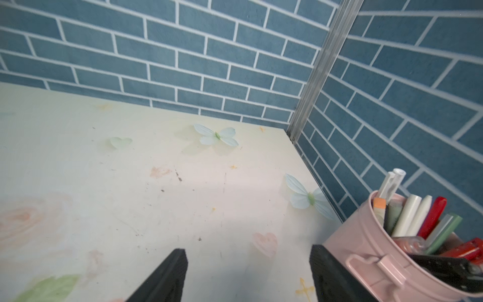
The distance separating the pink case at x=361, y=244 from the fingertips is 14 cm.
